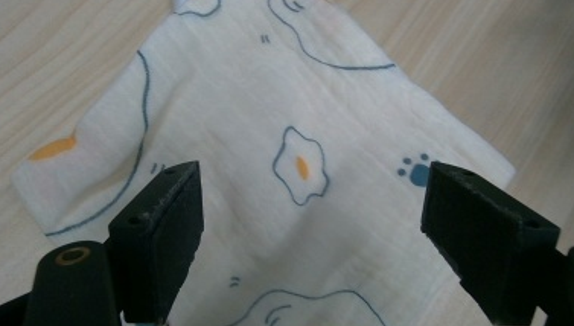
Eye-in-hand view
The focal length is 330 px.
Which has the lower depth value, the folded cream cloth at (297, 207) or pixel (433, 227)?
pixel (433, 227)
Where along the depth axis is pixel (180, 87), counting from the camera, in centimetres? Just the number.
14
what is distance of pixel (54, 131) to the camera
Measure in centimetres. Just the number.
14
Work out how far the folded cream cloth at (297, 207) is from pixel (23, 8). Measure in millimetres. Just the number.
152
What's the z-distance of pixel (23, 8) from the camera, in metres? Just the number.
0.15
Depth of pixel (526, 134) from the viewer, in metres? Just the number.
0.16
